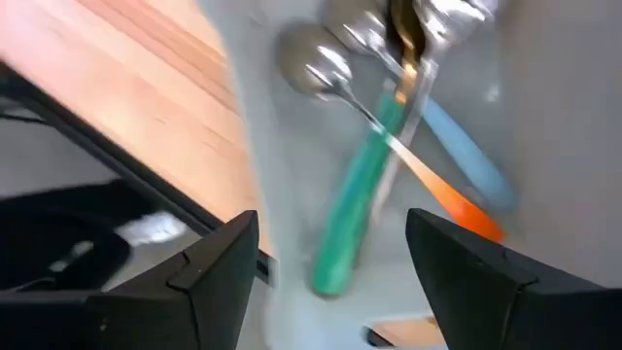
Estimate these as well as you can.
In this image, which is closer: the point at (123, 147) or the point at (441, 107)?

The point at (441, 107)

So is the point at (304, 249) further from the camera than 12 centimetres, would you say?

Yes

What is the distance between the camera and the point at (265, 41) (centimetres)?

~18.2 centimetres

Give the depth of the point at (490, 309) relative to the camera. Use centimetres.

~6.6 centimetres

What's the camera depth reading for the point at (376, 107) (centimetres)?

~17.2 centimetres

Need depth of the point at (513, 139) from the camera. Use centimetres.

~17.1 centimetres

